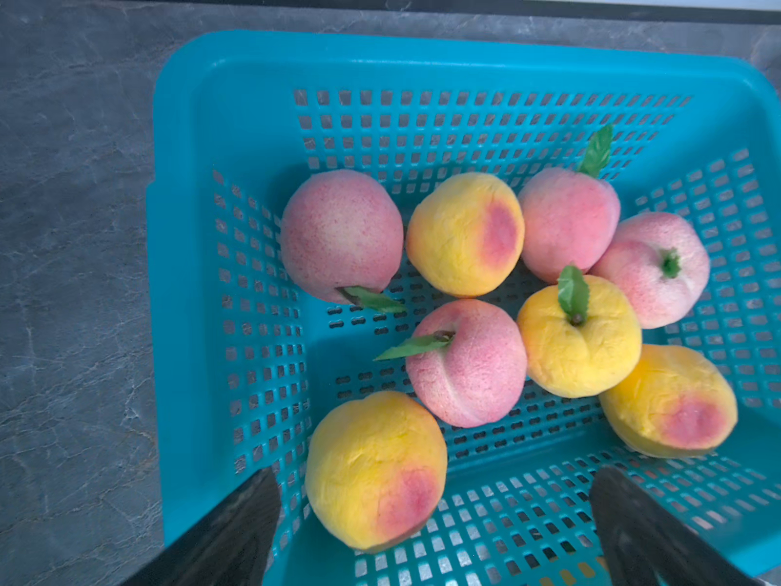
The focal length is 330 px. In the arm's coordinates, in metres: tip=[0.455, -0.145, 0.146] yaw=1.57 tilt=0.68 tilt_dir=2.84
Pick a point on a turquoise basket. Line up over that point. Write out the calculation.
Turquoise basket: at (276, 106)
Going straight down, the gripper lands at: (399, 428)
Error right in the image: about -0.065 m
Error up in the image: about 0.147 m
Image right, in the arm's axes = (cos(yaw), sin(yaw)) = (cos(1.57), sin(1.57)) = (0.001, 1.000)
Image up, in the arm's axes = (-sin(yaw), cos(yaw)) = (-1.000, 0.001)
Move = error right * image right + error up * image up = -0.065 * (0.001, 1.000) + 0.147 * (-1.000, 0.001) = (-0.147, -0.065) m
Goal = tip + move = (0.455, -0.145) + (-0.147, -0.065) = (0.308, -0.210) m
Length of the move = sqrt((-0.147)^2 + (-0.065)^2) = 0.161 m
Lined up already (within 0.02 m)? 0.161 >= 0.02, so no
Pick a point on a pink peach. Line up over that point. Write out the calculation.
Pink peach: at (340, 222)
Going straight down, the gripper lands at: (399, 428)
Error right in the image: about -0.033 m
Error up in the image: about 0.097 m
Image right, in the arm's axes = (cos(yaw), sin(yaw)) = (cos(1.57), sin(1.57)) = (0.001, 1.000)
Image up, in the arm's axes = (-sin(yaw), cos(yaw)) = (-1.000, 0.001)
Move = error right * image right + error up * image up = -0.033 * (0.001, 1.000) + 0.097 * (-1.000, 0.001) = (-0.097, -0.033) m
Goal = tip + move = (0.455, -0.145) + (-0.097, -0.033) = (0.358, -0.178) m
Length of the move = sqrt((-0.097)^2 + (-0.033)^2) = 0.102 m
Lined up already (within 0.02 m)? 0.102 >= 0.02, so no
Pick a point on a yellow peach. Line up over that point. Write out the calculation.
Yellow peach: at (467, 222)
Going straight down, the gripper lands at: (399, 428)
Error right in the image: about 0.036 m
Error up in the image: about 0.103 m
Image right, in the arm's axes = (cos(yaw), sin(yaw)) = (cos(1.57), sin(1.57)) = (0.001, 1.000)
Image up, in the arm's axes = (-sin(yaw), cos(yaw)) = (-1.000, 0.001)
Move = error right * image right + error up * image up = 0.036 * (0.001, 1.000) + 0.103 * (-1.000, 0.001) = (-0.103, 0.036) m
Goal = tip + move = (0.455, -0.145) + (-0.103, 0.036) = (0.352, -0.109) m
Length of the move = sqrt((-0.103)^2 + 0.036^2) = 0.109 m
Lined up already (within 0.02 m)? 0.109 >= 0.02, so no
